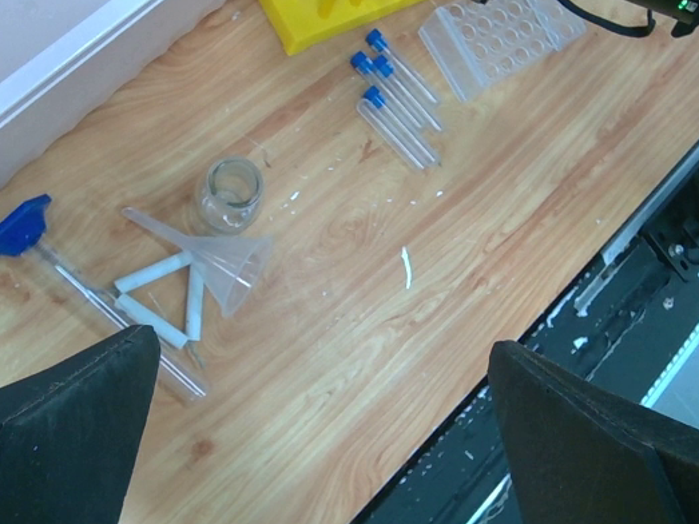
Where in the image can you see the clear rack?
(503, 31)

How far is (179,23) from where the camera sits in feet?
1.28

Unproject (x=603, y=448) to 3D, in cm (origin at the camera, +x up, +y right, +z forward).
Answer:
(-2.8, 3.8, 8.8)

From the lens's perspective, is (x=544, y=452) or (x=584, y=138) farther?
(x=584, y=138)

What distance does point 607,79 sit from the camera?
57.6 cm

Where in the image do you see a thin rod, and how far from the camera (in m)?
(114, 313), 0.385 m

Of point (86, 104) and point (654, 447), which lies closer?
point (654, 447)

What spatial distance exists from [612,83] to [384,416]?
39.7 centimetres

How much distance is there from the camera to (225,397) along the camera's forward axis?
0.41m

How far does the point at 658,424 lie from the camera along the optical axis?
0.09 m

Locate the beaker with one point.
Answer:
(230, 191)

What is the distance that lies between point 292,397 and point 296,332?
0.158 ft

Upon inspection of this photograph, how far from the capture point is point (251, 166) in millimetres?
354

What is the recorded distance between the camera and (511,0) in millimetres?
548

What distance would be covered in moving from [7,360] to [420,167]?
34.0 centimetres

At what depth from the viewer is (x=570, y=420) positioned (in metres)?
0.10

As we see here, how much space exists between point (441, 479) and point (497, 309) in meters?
0.15

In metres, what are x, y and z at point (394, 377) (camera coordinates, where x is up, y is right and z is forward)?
(-0.090, 0.035, 0.451)

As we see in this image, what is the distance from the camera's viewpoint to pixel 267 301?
16.77 inches

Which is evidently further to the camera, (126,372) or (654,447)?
(126,372)

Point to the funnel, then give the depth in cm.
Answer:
(223, 266), 40.2 cm
